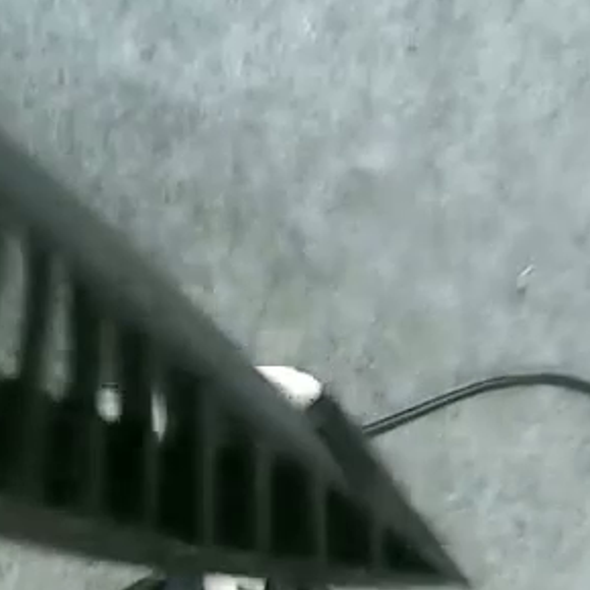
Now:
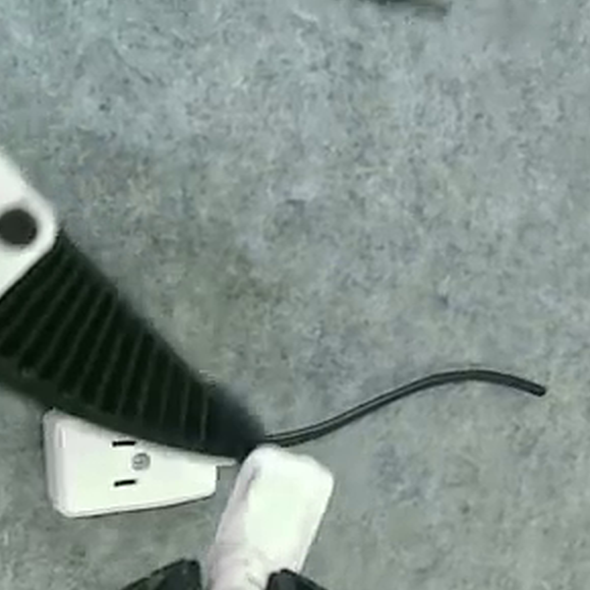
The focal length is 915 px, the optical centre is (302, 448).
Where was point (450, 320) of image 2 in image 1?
[527, 315]
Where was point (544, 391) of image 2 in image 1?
out of view
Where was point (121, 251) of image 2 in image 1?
[157, 219]
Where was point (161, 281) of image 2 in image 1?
[202, 255]
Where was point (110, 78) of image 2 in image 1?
[157, 20]
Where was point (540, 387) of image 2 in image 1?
out of view
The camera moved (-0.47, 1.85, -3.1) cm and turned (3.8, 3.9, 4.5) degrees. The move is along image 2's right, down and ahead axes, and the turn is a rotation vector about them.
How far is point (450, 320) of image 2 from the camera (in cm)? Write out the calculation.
In image 1: (527, 315)
Lens distortion: small
With the camera's turn undone = (527, 315) rotated by (-3.8, -3.9, -4.5) degrees = (452, 363)
Parallax in y = 363 − 320 = 43 px
Pixels from centre = 363 − 448 = -85 px
Depth = (focal length × move down − pixels from centre × move ahead) / parallax = (915 × 1.85 − (-85) × (-3.1)) / 43 = (1692.75 − 263.5) / 43 = 1429.25 / 43 = 33.2 cm
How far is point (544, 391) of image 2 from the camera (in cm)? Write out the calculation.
In image 1: out of view, so can't triangulate
Depth ≈ 35.1 cm
